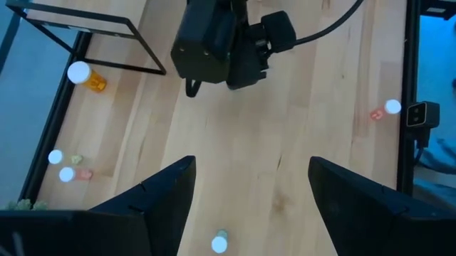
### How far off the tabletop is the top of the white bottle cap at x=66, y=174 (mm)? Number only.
63

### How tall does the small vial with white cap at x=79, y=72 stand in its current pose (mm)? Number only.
67

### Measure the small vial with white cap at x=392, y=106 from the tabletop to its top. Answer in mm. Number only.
60

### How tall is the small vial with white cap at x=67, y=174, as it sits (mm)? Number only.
63

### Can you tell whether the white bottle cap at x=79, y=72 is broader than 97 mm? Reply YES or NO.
NO

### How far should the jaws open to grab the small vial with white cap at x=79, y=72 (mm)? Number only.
37

